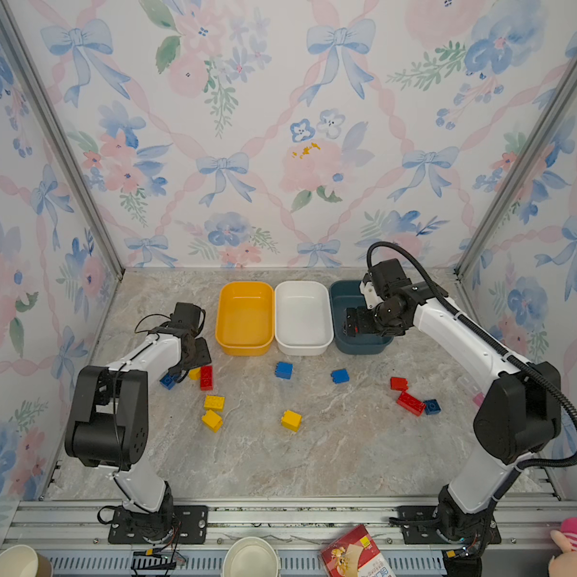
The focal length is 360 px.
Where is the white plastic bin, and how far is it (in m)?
(303, 325), 1.077 m
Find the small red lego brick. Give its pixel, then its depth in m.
(395, 383), 0.963 m
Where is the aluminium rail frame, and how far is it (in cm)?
(301, 533), 75.2 cm
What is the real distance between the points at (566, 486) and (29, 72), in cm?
152.2
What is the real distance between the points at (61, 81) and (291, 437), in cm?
98.5
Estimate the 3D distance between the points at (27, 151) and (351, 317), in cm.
82.6
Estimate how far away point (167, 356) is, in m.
0.64
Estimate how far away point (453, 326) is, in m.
0.57
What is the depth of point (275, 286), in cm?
109.9
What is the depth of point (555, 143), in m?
0.87
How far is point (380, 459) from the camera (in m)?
0.85
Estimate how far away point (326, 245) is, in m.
1.20
